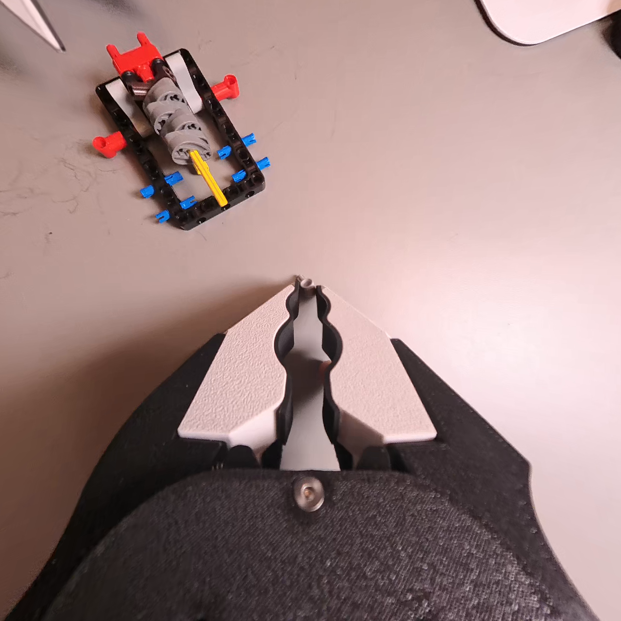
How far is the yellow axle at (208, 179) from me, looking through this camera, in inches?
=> 5.3 inches.
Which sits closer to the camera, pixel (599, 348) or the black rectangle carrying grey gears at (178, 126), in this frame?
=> The black rectangle carrying grey gears at (178, 126).
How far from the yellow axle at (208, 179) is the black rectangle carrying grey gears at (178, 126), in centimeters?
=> 2.5 centimeters.
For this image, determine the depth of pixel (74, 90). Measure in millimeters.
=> 152 millimeters.
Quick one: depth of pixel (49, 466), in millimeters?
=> 139 millimeters.
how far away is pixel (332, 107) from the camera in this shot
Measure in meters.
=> 0.166 meters.
